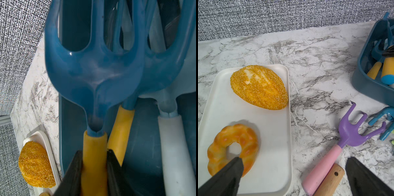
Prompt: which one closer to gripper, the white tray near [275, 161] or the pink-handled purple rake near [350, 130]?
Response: the white tray

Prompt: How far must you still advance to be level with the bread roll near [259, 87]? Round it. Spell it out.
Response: seventeen centimetres

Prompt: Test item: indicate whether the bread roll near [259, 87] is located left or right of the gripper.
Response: left

